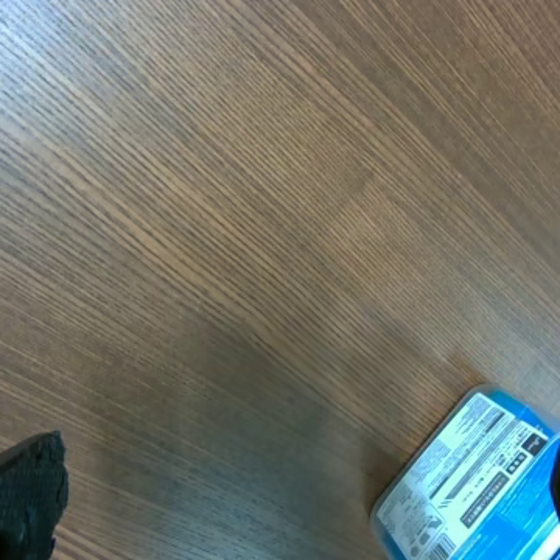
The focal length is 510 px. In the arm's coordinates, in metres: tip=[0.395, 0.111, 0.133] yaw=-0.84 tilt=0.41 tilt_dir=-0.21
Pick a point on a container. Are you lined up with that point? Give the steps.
Container: at (464, 506)
Where the gripper would land: (203, 289)
Offset right in the image ≈ 0.125 m
Offset up in the image ≈ -0.117 m
Image right, in the arm's axes = (cos(yaw), sin(yaw)) = (cos(-0.84), sin(-0.84)) = (0.667, -0.745)
Image up, in the arm's axes = (-sin(yaw), cos(yaw)) = (0.745, 0.667)
Move = offset right * image right + offset up * image up = 0.125 * (0.667, -0.745) + (-0.117) * (0.745, 0.667) = (-0.004, -0.171) m
Target = tip + move = (0.395, 0.111) + (-0.004, -0.171) = (0.391, -0.060) m
Distance to move = sqrt((-0.004)^2 + (-0.171)^2) = 0.171 m
Lined up (within 0.02 m)? 0.171 >= 0.02, so no
